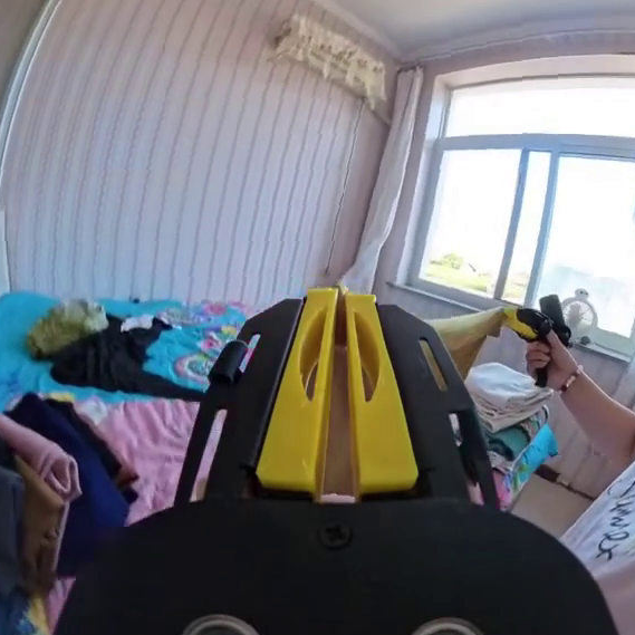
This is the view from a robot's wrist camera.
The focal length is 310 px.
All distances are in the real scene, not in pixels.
[INFO] the spot at (336, 48) to the spot at (423, 530) straight line: 9.7 feet
[INFO] measured distance the spot at (551, 105) to the spot at (367, 234): 6.9 feet
[INFO] camera-to-spot at (336, 48) distance: 6.5 feet
[INFO] the spot at (528, 498) distance from lens: 5.4 feet
[INFO] Euclidean the spot at (287, 45)–the spot at (528, 498): 12.3 feet
[INFO] distance camera to the spot at (367, 234): 9.5 feet
[INFO] estimated depth of the spot at (287, 45): 6.1 feet
